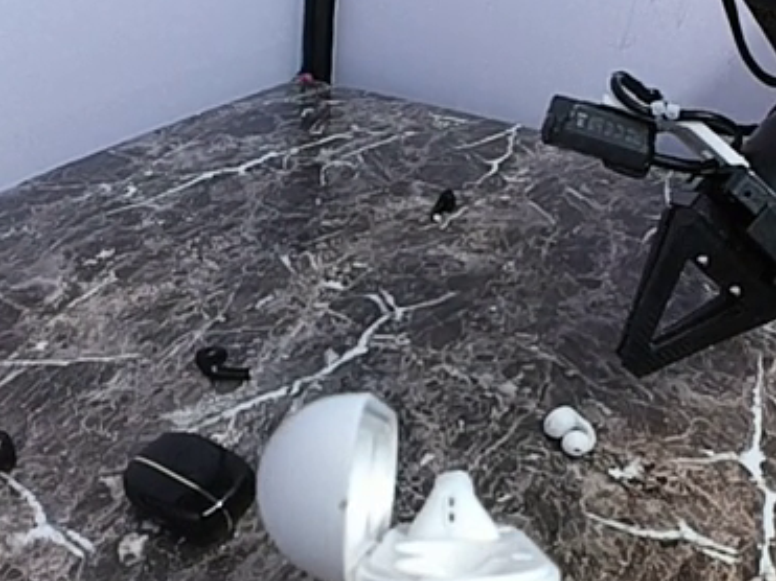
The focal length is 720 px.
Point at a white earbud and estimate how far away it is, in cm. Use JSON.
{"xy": [567, 427], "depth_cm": 33.3}
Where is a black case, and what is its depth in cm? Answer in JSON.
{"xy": [187, 481], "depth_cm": 26.2}
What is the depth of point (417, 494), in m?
0.301
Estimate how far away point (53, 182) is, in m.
0.554
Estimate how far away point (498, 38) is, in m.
0.817
